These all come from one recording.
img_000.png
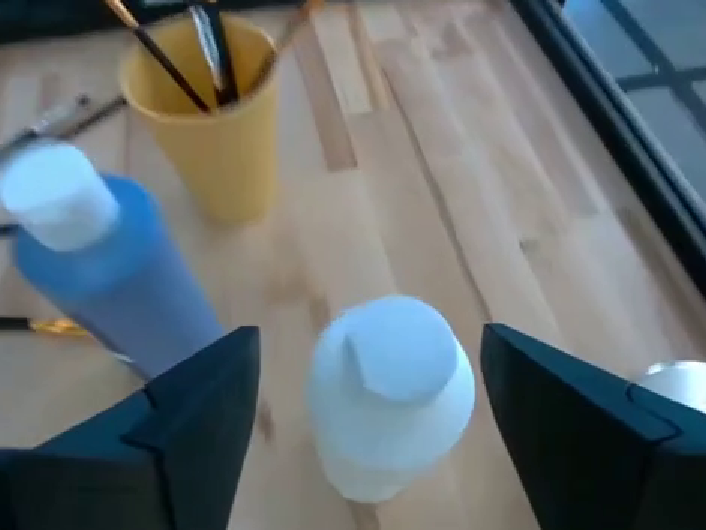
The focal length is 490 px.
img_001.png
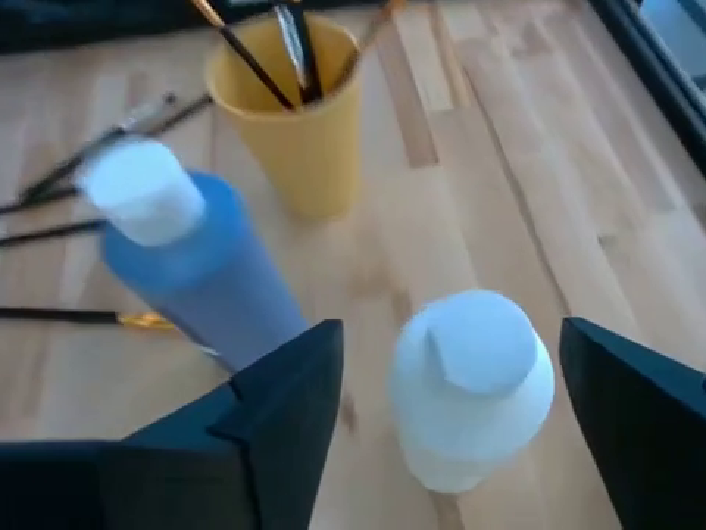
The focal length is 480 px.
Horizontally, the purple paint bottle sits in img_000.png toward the left.
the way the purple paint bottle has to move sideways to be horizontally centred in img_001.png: right.
